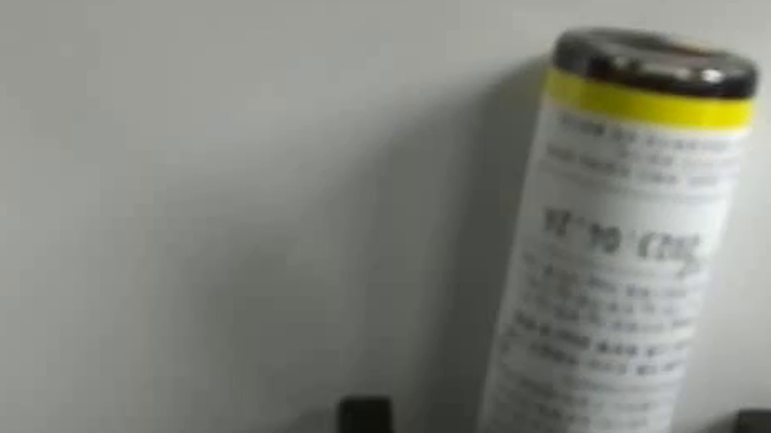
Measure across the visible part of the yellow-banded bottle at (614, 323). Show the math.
True span ~ 2.3 cm
Edge pixels: (501, 298), (691, 341)
Span in the image = sqrt((691 - 501)**2 + (341 - 298)**2) = 195 px
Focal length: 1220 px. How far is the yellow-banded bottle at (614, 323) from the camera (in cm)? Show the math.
Distance = focal length * true span / span in the image = 1220 * 2.3 / 195 = 14.4 cm
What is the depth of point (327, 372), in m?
0.172
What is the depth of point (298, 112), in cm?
15.9
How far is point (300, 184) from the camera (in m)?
0.163
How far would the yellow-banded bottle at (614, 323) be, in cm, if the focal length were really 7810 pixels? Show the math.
Distance = focal length * true span / span in the image = 7810 * 2.3 / 195 = 92.1 cm
